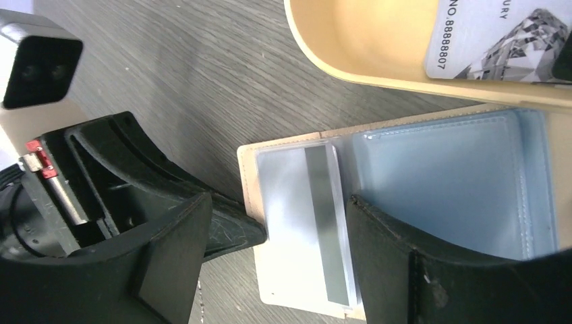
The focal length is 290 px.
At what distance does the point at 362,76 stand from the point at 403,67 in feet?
0.14

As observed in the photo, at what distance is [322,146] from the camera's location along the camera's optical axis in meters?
0.15

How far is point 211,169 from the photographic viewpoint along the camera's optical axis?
218 millimetres

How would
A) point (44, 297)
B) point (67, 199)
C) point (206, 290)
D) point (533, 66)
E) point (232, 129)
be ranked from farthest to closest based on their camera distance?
point (206, 290) → point (232, 129) → point (67, 199) → point (533, 66) → point (44, 297)

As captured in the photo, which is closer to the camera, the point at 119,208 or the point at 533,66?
the point at 533,66

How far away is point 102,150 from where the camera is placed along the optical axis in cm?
15.2

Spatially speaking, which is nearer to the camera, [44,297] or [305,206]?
[44,297]

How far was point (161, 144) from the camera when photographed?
0.25 m

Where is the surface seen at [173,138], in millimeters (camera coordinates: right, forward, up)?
(-90, 241, 23)

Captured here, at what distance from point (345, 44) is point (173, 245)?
0.363ft

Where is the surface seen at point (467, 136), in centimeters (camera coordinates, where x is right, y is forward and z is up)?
(6.9, 10.8, 1.1)

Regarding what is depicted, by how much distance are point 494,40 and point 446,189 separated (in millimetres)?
57

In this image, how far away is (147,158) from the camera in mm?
177

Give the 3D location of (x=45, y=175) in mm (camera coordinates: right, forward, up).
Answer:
(-118, 144, -5)

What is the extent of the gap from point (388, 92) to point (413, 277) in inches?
3.40

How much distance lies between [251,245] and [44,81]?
0.15m

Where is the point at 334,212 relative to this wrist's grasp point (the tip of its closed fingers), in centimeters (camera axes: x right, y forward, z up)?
(3.0, 0.1, -0.6)

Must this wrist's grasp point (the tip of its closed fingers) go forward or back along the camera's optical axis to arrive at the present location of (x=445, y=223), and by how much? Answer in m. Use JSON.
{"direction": "back", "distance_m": 0.034}

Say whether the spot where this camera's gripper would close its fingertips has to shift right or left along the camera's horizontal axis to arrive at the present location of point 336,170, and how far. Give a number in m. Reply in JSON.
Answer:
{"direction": "right", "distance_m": 0.030}

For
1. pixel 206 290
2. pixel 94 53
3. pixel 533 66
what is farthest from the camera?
pixel 94 53

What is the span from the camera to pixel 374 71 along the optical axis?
128mm

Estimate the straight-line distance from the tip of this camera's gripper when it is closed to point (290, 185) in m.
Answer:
0.02

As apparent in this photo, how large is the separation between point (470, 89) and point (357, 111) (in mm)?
58

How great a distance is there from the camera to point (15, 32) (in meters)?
0.13

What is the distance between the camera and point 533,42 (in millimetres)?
99

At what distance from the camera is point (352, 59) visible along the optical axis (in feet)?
0.42

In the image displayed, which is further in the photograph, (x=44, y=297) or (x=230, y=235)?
(x=230, y=235)
